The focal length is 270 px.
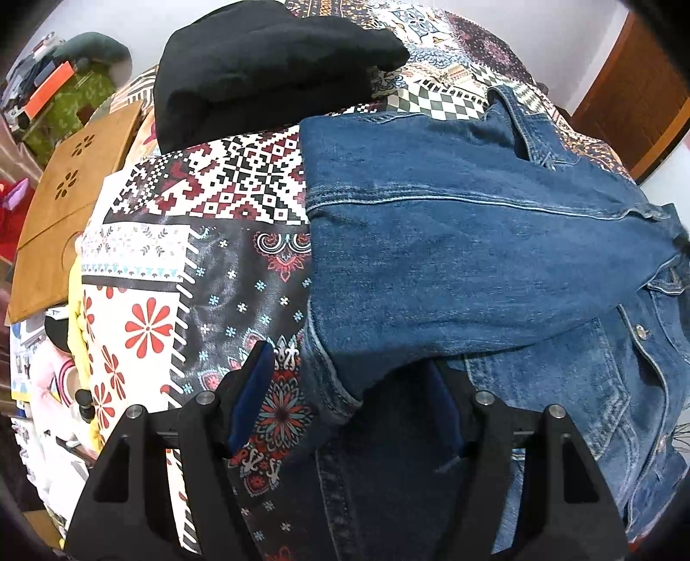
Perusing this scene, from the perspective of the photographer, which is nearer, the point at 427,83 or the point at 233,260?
the point at 233,260

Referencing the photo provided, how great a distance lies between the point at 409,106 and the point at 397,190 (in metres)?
0.14

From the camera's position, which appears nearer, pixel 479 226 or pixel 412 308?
pixel 412 308

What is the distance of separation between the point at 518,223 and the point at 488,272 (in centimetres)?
5.9

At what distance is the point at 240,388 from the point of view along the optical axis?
8.2 cm

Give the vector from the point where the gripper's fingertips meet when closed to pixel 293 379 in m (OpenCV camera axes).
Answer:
(-0.029, 0.022, 0.009)

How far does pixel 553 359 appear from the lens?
0.11 m

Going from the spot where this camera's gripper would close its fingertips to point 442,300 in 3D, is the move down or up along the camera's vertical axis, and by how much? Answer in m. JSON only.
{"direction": "up", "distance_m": 0.024}

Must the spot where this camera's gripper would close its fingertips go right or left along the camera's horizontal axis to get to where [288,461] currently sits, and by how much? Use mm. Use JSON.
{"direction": "left", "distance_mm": 31}

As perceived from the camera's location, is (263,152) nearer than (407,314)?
No

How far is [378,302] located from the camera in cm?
12.7

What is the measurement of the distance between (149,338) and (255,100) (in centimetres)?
19.7

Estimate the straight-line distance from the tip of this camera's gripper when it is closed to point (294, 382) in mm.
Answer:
38

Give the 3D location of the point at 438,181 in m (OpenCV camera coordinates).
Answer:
(0.065, -0.068, 0.169)

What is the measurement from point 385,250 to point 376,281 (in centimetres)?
1.9

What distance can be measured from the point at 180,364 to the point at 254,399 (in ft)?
0.25

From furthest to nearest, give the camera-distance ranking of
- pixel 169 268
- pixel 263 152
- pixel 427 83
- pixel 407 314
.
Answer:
pixel 427 83 → pixel 263 152 → pixel 169 268 → pixel 407 314

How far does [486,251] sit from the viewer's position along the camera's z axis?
0.469 feet

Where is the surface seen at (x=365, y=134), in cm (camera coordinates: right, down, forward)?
(1.5, -11.2, 18.5)

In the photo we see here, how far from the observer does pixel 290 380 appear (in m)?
0.14

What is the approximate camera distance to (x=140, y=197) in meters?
0.15

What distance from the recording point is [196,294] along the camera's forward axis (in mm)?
146

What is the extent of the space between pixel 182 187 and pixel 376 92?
8.03 inches

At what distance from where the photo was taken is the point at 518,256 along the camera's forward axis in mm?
143

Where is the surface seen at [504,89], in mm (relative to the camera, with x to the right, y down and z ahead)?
(175, -208, 196)

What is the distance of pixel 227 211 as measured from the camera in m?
0.17

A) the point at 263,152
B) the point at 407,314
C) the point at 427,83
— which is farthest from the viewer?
the point at 427,83
